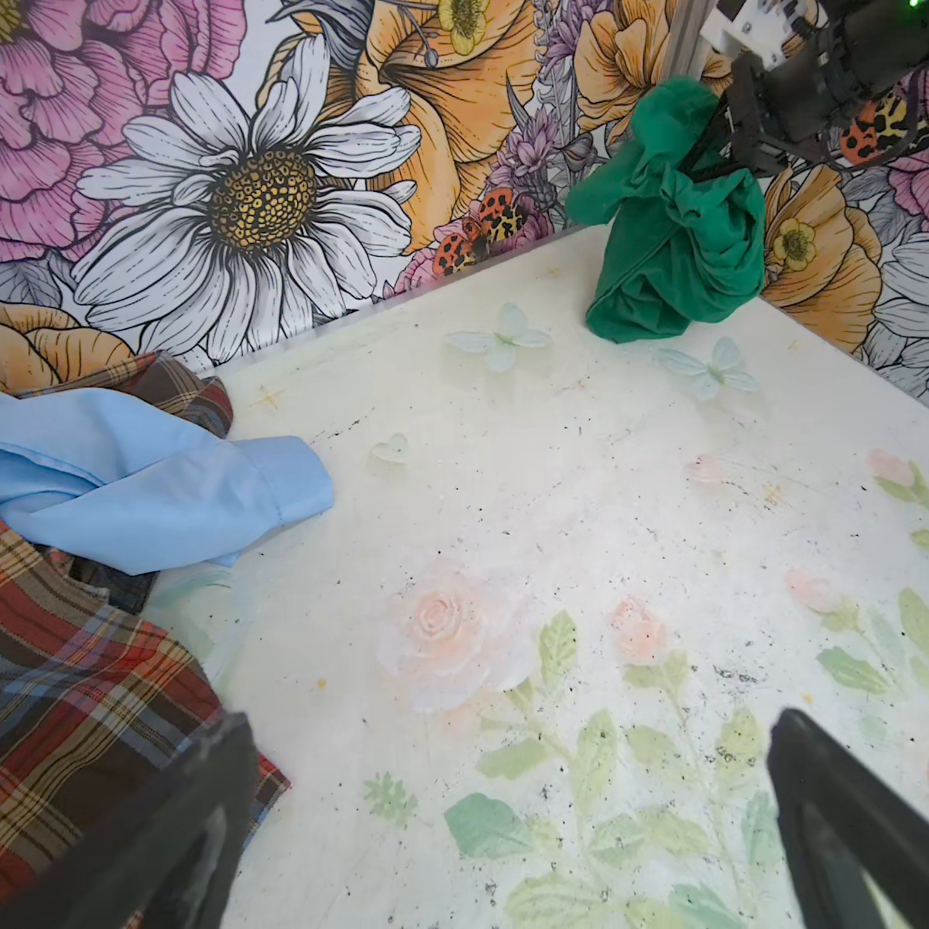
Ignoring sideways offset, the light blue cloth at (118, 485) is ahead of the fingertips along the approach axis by 231 millimeters.
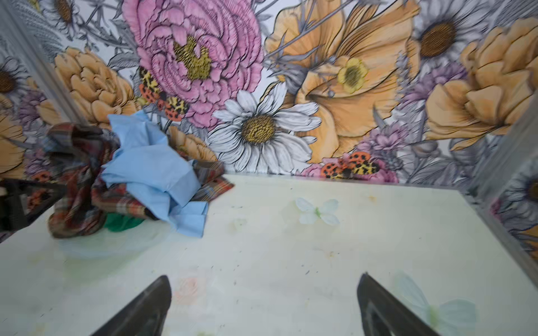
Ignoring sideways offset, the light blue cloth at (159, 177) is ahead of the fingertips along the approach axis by 344 millimeters.
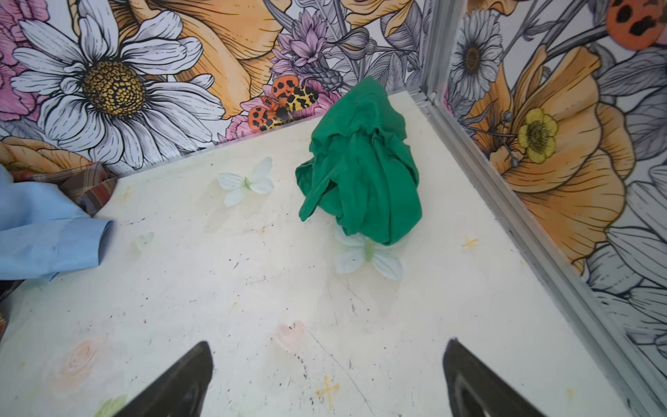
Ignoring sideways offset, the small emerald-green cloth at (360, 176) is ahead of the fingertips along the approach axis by 196 millimeters.
